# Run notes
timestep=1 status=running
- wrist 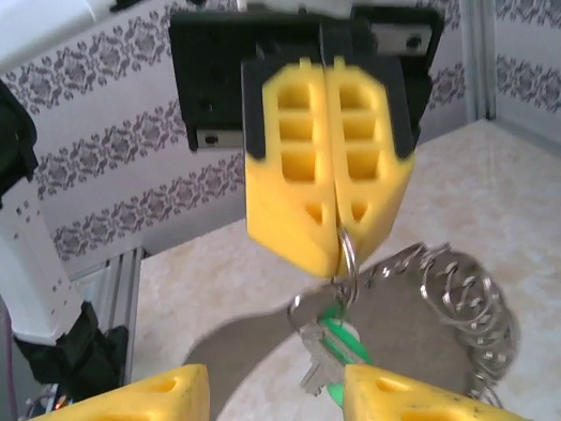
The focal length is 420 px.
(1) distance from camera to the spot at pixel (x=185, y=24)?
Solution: About 5.7 inches
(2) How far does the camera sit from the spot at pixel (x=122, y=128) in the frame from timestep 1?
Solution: About 28.3 inches
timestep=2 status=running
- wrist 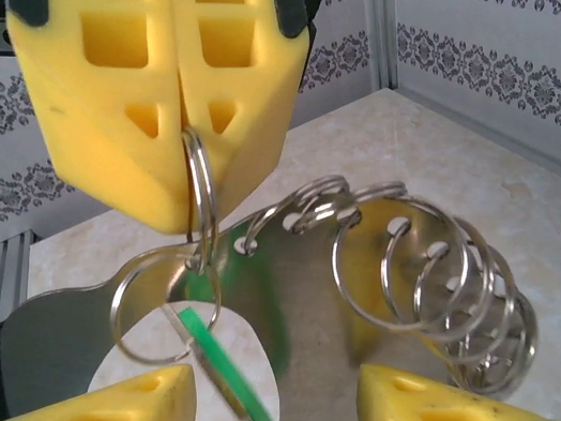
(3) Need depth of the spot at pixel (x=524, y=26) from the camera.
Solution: About 21.8 inches
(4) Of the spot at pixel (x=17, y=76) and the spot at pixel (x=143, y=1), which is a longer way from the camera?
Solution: The spot at pixel (x=17, y=76)
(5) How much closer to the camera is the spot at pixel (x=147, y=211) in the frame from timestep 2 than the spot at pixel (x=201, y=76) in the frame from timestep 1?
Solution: 3.3 inches
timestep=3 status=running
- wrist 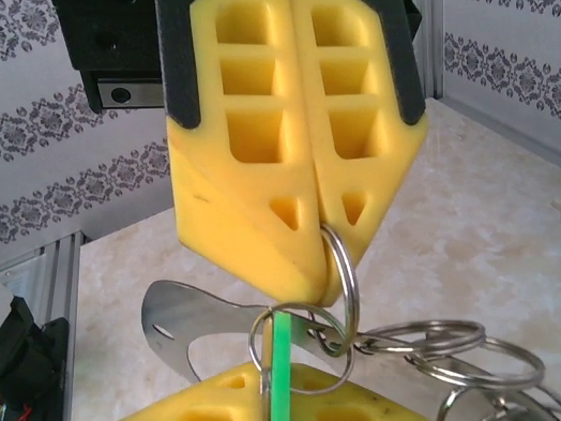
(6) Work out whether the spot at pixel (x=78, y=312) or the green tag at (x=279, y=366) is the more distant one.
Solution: The spot at pixel (x=78, y=312)
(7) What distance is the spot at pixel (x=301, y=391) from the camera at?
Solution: About 2.9 inches
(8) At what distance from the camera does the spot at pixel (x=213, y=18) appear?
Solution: About 3.2 inches
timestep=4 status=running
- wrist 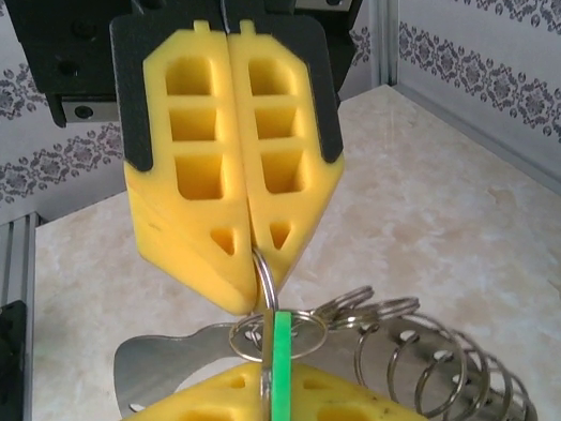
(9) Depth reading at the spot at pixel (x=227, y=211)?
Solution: About 3.6 inches
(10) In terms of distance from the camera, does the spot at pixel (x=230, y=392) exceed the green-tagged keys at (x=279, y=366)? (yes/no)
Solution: Yes
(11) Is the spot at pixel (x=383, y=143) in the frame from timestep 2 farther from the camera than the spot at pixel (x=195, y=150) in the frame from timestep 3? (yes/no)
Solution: Yes
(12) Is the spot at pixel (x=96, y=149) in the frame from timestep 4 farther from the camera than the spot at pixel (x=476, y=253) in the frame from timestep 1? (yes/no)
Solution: Yes
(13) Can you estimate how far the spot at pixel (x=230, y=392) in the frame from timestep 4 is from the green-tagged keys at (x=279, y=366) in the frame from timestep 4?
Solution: About 1.4 inches
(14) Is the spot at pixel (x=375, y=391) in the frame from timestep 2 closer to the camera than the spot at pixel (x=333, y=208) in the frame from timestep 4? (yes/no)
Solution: Yes
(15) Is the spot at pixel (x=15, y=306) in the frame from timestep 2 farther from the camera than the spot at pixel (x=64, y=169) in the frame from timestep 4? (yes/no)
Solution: No
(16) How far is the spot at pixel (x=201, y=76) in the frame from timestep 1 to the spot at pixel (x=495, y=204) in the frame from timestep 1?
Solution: About 22.4 inches
